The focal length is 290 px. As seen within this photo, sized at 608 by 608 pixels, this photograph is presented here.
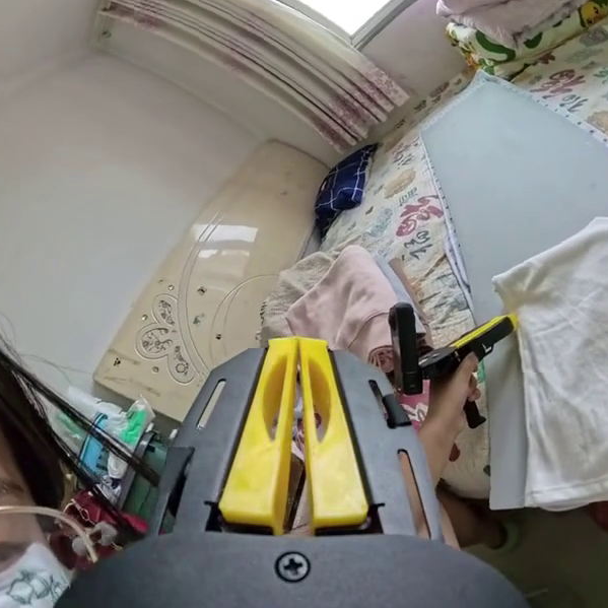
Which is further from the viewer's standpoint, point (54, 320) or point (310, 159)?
point (310, 159)

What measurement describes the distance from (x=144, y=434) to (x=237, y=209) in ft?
4.60

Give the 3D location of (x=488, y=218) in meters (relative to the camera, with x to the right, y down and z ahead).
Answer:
(0.487, -0.240, 0.665)

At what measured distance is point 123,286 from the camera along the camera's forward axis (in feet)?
4.15

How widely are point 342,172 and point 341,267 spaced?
4.367ft

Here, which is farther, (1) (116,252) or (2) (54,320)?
(1) (116,252)

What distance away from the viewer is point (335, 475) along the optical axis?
62 millimetres

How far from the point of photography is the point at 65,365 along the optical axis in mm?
998

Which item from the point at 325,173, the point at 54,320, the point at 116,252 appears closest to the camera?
the point at 54,320

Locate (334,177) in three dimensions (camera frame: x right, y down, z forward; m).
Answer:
(0.217, -0.905, 1.956)

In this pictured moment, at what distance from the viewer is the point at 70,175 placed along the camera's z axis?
1.26 metres

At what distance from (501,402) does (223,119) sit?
2591 millimetres

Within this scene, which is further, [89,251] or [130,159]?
[130,159]

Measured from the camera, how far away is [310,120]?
6.452 feet

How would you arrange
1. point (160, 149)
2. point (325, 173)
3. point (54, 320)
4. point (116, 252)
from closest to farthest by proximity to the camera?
point (54, 320), point (116, 252), point (160, 149), point (325, 173)

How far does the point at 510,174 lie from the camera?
0.67 m

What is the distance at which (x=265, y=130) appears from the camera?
218.5cm

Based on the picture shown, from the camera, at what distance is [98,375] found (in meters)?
1.02

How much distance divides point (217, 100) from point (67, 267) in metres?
1.80

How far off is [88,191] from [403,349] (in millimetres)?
1790

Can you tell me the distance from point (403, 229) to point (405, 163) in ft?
1.92

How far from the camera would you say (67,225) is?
1.19 meters

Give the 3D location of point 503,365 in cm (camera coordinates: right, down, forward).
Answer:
(36.7, 10.1, 44.3)
